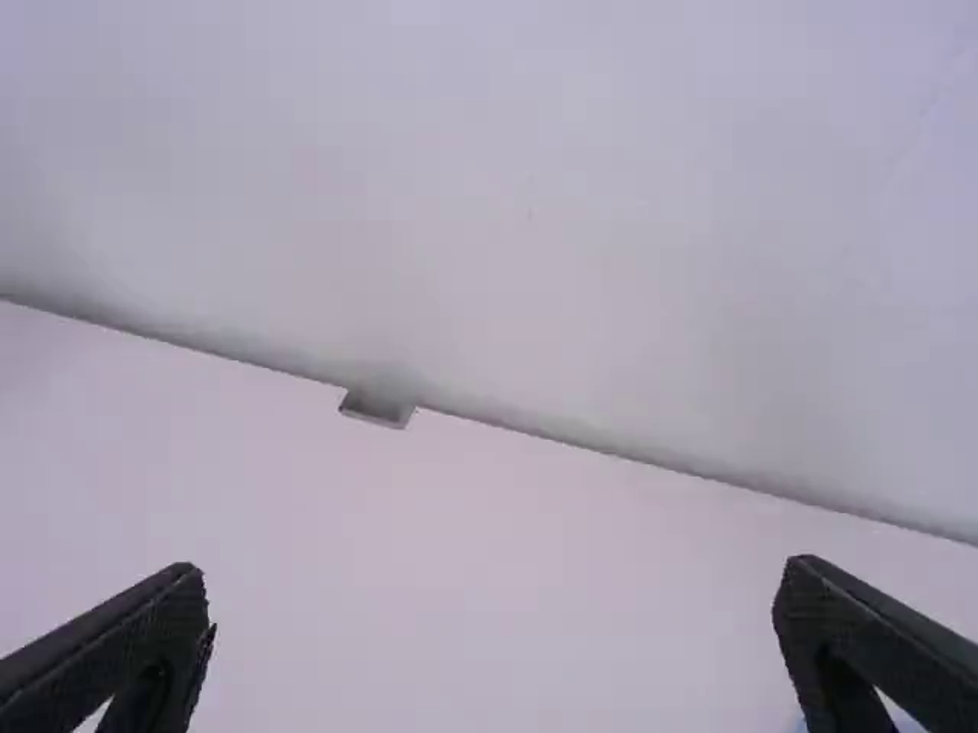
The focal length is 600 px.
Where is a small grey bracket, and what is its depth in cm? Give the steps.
Pixel: (361, 405)
Edge pixels: (343, 400), (409, 419)
Span in pixels = √((409 - 343)² + (419 - 400)²) = 69 px
Actual span ≈ 6.6 cm
Distance from the camera = focal length × actual span / span in pixels = 600 × 6.6 / 69 = 57.4 cm
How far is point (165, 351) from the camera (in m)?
0.58
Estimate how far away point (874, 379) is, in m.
0.43
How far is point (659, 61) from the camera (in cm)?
33.0
